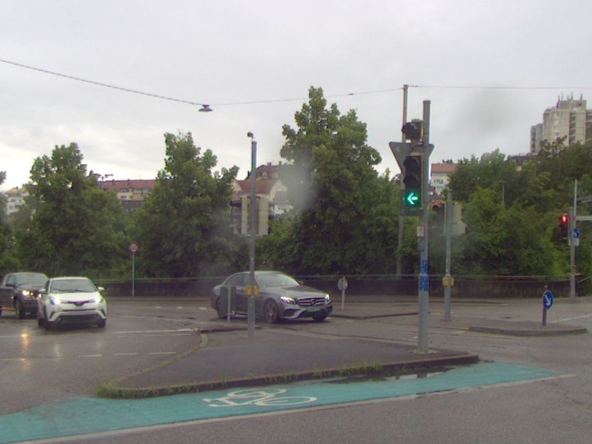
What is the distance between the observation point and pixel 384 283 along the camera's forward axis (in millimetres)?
31302

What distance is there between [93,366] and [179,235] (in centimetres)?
2956

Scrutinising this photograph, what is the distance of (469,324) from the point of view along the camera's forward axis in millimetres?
16210

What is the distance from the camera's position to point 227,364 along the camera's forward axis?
30.4 feet

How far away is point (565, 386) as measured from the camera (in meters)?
8.40

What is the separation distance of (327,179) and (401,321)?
51.0 feet

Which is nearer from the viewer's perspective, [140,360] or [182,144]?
[140,360]

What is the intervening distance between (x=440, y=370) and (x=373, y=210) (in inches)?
899

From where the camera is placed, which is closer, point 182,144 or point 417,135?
point 417,135

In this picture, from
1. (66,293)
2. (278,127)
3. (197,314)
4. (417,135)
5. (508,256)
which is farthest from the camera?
(278,127)

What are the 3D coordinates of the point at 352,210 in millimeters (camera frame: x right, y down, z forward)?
(2705, -530, 33484)

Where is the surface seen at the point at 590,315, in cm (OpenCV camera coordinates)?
(755, 234, 1802)

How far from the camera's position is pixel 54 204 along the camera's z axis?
142ft

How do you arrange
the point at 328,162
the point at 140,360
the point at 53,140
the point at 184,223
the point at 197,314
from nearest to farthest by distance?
the point at 140,360, the point at 197,314, the point at 328,162, the point at 184,223, the point at 53,140

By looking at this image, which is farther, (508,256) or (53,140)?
(53,140)

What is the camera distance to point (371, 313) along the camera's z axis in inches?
758

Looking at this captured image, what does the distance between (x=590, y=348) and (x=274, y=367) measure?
19.9 feet

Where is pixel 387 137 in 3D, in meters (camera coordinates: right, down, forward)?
(1.47, -1.33, 11.33)

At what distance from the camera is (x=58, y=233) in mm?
43024

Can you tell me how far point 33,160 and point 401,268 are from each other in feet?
83.7

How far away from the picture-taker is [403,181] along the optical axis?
36.6 ft

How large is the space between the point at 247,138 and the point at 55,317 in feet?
26.6

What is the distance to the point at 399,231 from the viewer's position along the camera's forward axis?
31.9 metres
